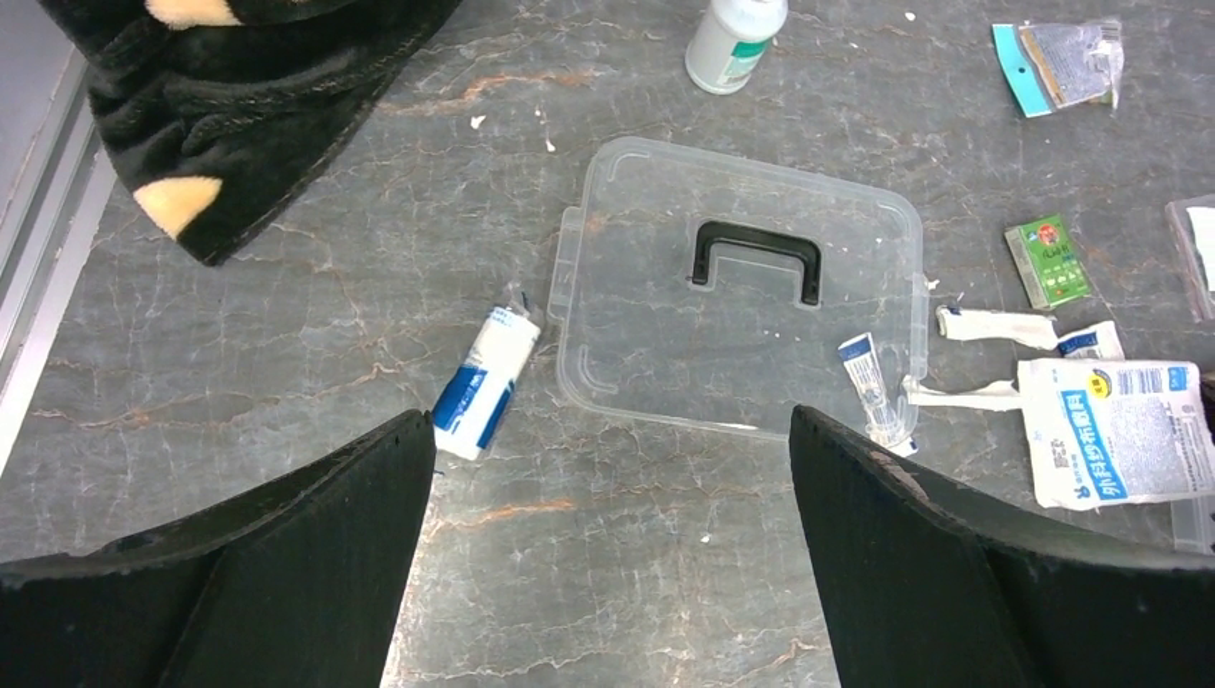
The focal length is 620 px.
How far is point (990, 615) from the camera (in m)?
0.070
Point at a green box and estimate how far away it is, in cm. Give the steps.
Location: (1039, 240)
Endpoints: (1032, 222), (1063, 302)
Apparent size = √((1063 - 1032)² + (302 - 222)²) = 86 px
True size ≈ 5.7 cm
Distance = focal length × true size / apparent size = 620 × 5.7 / 86 = 41.1 cm
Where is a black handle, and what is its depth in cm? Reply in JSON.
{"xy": [719, 232], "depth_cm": 36.9}
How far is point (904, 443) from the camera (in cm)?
38.9
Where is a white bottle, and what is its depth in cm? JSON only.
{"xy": [731, 53], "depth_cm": 37.1}
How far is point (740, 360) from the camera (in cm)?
38.4
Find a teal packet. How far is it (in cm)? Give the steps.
Location: (1060, 58)
Endpoints: (1003, 71), (1122, 65)
Apparent size = √((1122 - 1003)² + (71 - 65)²) = 119 px
True size ≈ 8.5 cm
Distance = focal length × true size / apparent size = 620 × 8.5 / 119 = 44.3 cm
